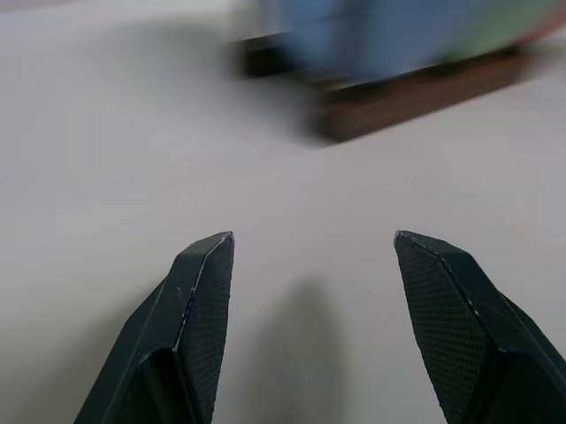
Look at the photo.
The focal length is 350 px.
Find the depth of point [314, 357]. Use a full sentence.
Answer:
The distance between the camera and point [314, 357] comes out to 4.4 inches.
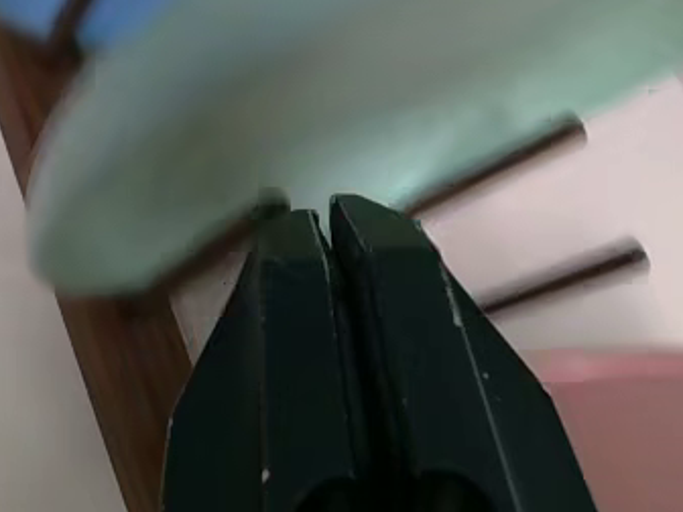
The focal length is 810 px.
Find the depth of point [249, 185]. Use a full sentence.
Answer:
The distance between the camera and point [249, 185] comes out to 4.9 inches.
